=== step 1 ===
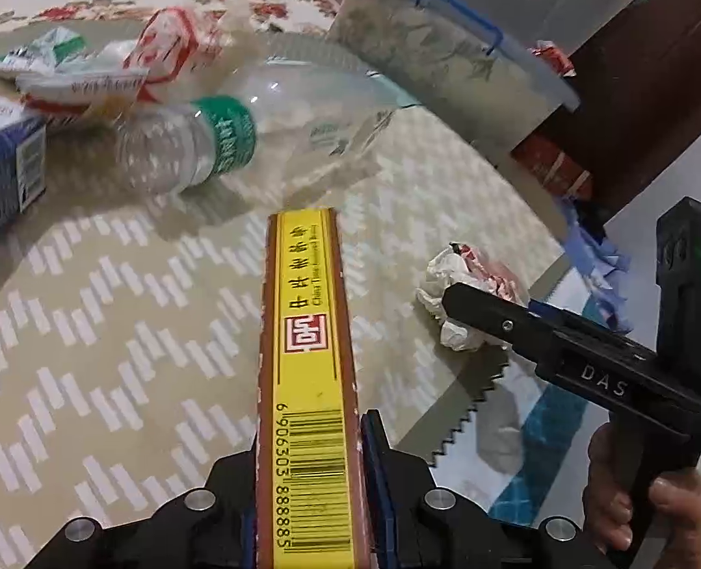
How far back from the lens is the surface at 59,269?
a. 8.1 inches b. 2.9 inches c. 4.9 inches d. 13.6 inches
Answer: c
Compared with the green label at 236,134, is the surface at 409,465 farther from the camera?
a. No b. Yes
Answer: a
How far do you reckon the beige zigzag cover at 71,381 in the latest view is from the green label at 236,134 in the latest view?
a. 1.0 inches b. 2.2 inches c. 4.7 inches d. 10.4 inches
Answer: c
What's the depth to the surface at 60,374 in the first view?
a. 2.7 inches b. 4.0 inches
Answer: b
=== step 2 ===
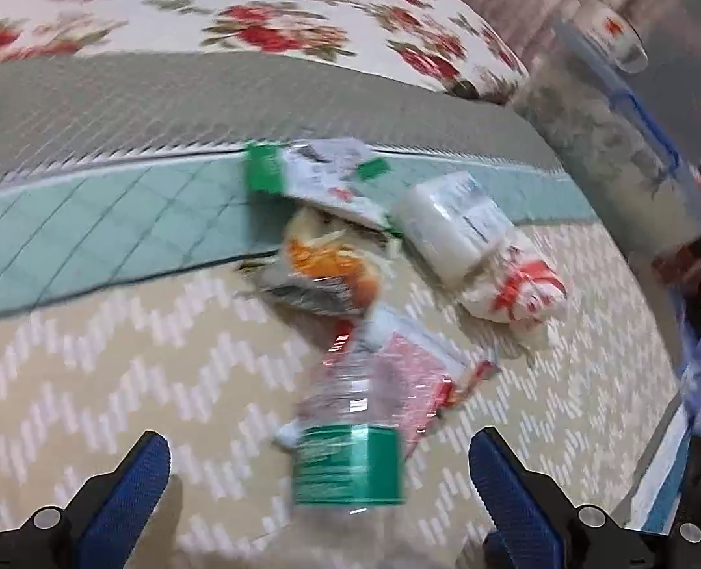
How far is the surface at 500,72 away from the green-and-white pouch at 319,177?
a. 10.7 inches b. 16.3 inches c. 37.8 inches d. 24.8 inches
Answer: c
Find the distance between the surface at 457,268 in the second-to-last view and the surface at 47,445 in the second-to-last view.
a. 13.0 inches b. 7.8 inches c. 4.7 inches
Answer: b
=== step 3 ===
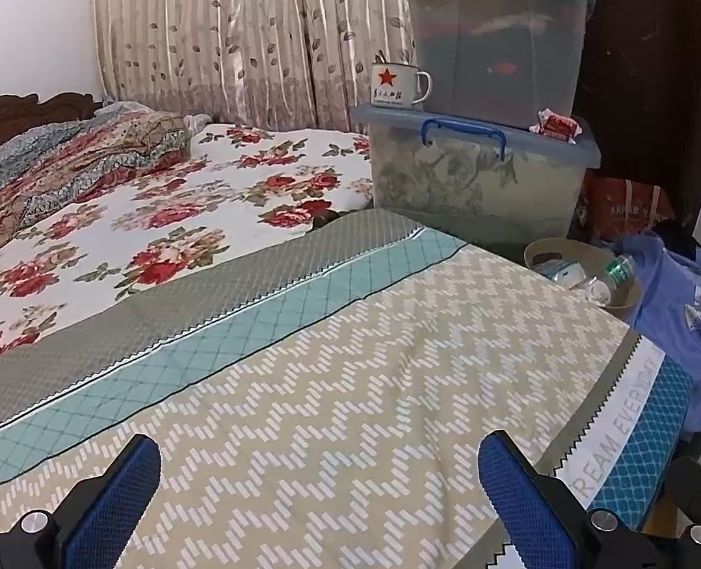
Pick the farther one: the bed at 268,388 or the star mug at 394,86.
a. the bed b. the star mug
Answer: b
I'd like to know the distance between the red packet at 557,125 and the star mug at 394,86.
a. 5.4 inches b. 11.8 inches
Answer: b
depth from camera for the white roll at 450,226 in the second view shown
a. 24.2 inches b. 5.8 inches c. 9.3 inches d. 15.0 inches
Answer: c
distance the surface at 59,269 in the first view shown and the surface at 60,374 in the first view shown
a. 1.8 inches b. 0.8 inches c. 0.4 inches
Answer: a
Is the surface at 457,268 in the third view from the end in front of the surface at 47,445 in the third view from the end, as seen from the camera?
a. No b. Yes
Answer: a
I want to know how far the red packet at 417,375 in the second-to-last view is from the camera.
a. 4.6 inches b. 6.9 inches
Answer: b
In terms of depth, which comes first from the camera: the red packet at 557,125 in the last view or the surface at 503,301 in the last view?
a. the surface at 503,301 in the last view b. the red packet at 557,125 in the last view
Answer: a
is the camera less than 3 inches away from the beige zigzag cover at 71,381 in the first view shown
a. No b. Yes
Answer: a
